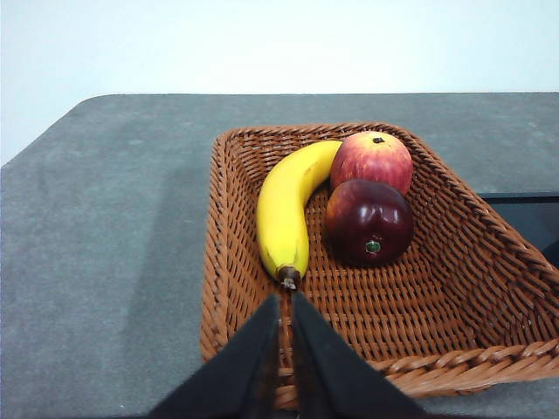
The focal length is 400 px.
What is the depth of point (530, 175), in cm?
45.8
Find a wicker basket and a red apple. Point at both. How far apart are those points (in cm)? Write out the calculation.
Wicker basket: pixel (457, 319), depth ≈ 25.9 cm
Red apple: pixel (376, 156), depth ≈ 32.1 cm
Offset in the image plane ≈ 12.1 cm
Depth offset = 32.1 - 25.9 = 6.2 cm
Total distance = √(offset in the image plane² + depth offset²) = √(12.1² + 6.2²) = 13.6 cm
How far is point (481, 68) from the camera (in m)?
0.722
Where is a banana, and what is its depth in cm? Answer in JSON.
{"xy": [290, 183], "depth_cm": 32.5}
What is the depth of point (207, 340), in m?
0.178
